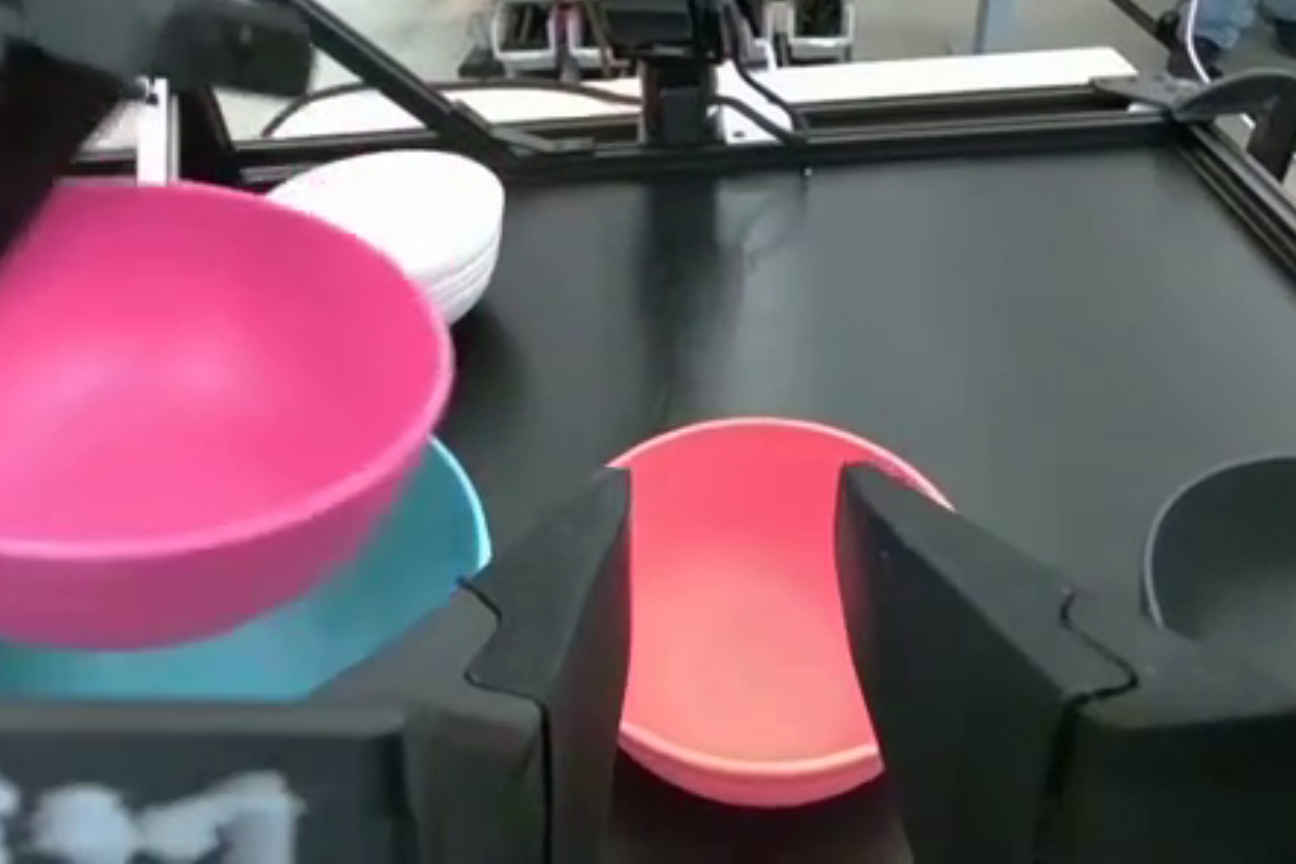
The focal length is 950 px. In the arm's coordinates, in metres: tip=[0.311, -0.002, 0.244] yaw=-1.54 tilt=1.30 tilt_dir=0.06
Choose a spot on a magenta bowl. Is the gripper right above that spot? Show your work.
Magenta bowl: at (100, 456)
Going straight down, the gripper lands: below the picture
Offset right in the picture ≈ -0.172 m
Offset up in the picture ≈ 0.117 m
Picture right, in the arm's axes = (cos(yaw), sin(yaw)) = (cos(-1.54), sin(-1.54)) = (0.031, -1.000)
Picture up, in the arm's axes = (-sin(yaw), cos(yaw)) = (1.000, 0.031)
Move = offset right * picture right + offset up * picture up = -0.172 * (0.031, -1.000) + 0.117 * (1.000, 0.031) = (0.112, 0.176) m
New position = tip + move = (0.311, -0.002) + (0.112, 0.176) = (0.423, 0.174) m
Length of the move = sqrt(0.112^2 + 0.176^2) = 0.209 m
Lined up (within 0.02 m)? 0.209 >= 0.02, so no
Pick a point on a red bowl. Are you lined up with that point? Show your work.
Red bowl: at (742, 702)
Going straight down, the gripper lands: below the picture
Offset right in the picture ≈ 0.005 m
Offset up in the picture ≈ 0.120 m
Picture right, in the arm's axes = (cos(yaw), sin(yaw)) = (cos(-1.54), sin(-1.54)) = (0.031, -1.000)
Picture up, in the arm's axes = (-sin(yaw), cos(yaw)) = (1.000, 0.031)
Move = offset right * picture right + offset up * picture up = 0.005 * (0.031, -1.000) + 0.120 * (1.000, 0.031) = (0.120, -0.001) m
New position = tip + move = (0.311, -0.002) + (0.120, -0.001) = (0.431, -0.003) m
Length of the move = sqrt(0.120^2 + (-0.001)^2) = 0.120 m
Lined up (within 0.02 m)? 0.120 >= 0.02, so no
